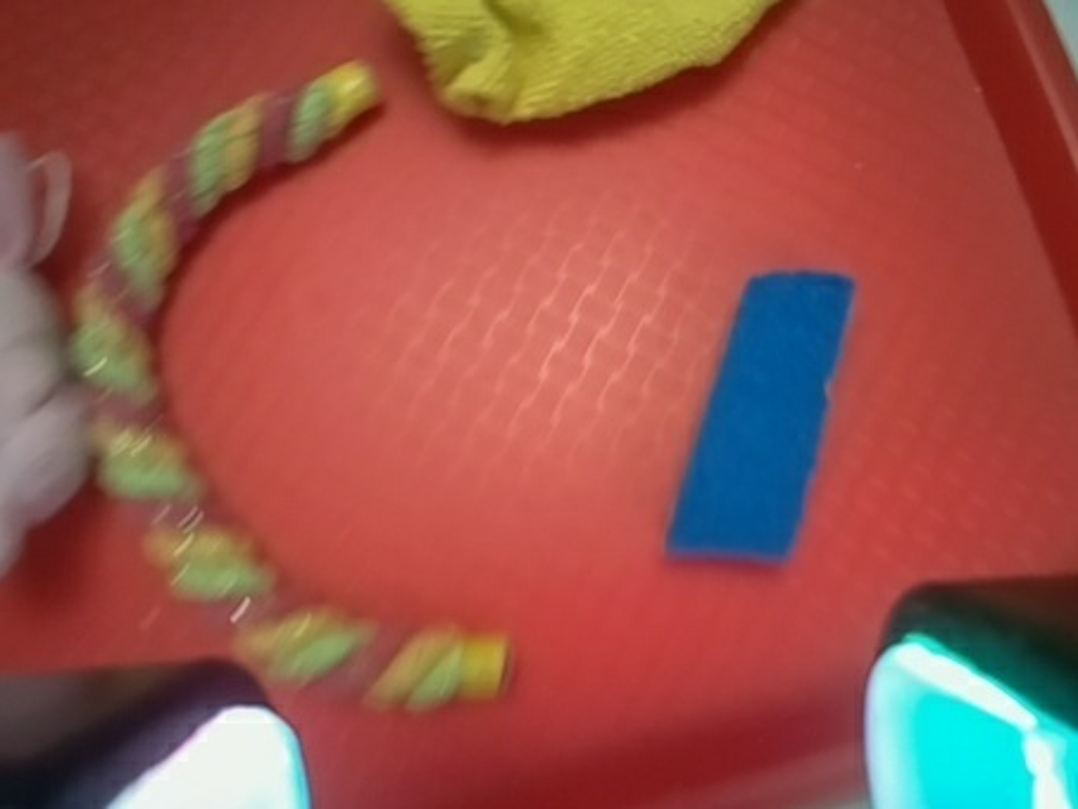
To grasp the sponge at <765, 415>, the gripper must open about 2.7 cm.
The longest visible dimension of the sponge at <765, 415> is 7.0 cm.
